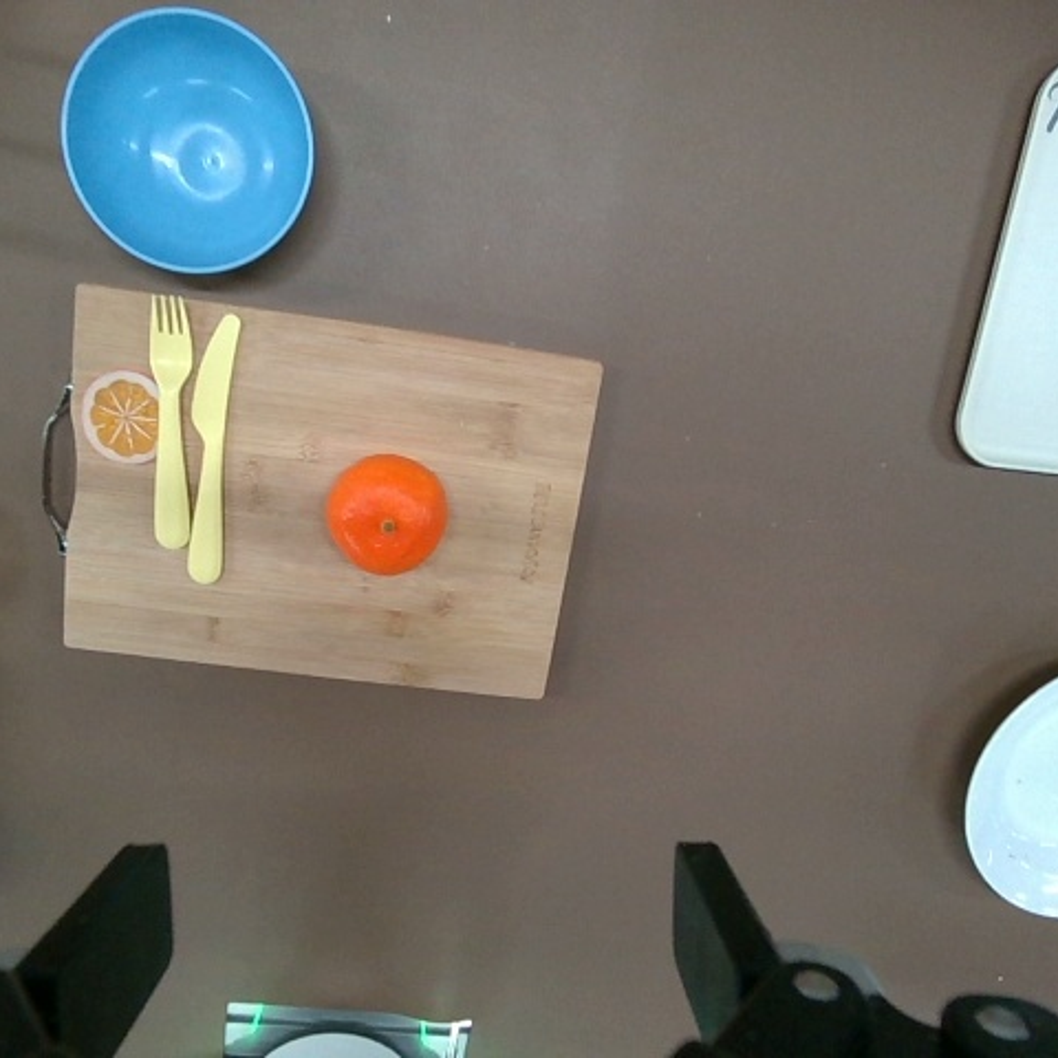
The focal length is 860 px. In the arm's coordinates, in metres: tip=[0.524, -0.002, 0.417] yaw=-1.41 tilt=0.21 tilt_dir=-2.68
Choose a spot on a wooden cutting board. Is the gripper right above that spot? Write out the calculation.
Wooden cutting board: at (327, 391)
Spot straight below the gripper: (422, 466)
Offset right in the image ≈ -0.059 m
Offset up in the image ≈ 0.044 m
Image right, in the arm's axes = (cos(yaw), sin(yaw)) = (cos(-1.41), sin(-1.41)) = (0.160, -0.987)
Image up, in the arm's axes = (-sin(yaw), cos(yaw)) = (0.987, 0.160)
Move = offset right × image right + offset up × image up = -0.059 × (0.160, -0.987) + 0.044 × (0.987, 0.160) = (0.034, 0.065) m
Goal = tip + move = (0.524, -0.002) + (0.034, 0.065) = (0.558, 0.063) m
Length of the move = √(0.034² + 0.065²) = 0.073 m
Lined up (within 0.02 m)? 0.073 ≥ 0.02, so no
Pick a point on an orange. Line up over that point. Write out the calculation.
Orange: at (386, 508)
Spot straight below the gripper: (422, 466)
Offset right in the image ≈ -0.021 m
Offset up in the image ≈ -0.019 m
Image right, in the arm's axes = (cos(yaw), sin(yaw)) = (cos(-1.41), sin(-1.41)) = (0.160, -0.987)
Image up, in the arm's axes = (-sin(yaw), cos(yaw)) = (0.987, 0.160)
Move = offset right × image right + offset up × image up = -0.021 × (0.160, -0.987) + (-0.019) × (0.987, 0.160) = (-0.022, 0.018) m
Goal = tip + move = (0.524, -0.002) + (-0.022, 0.018) = (0.502, 0.016) m
Length of the move = √((-0.022)² + 0.018²) = 0.028 m
Lined up before moving (within 0.02 m)? 0.028 ≥ 0.02, so no
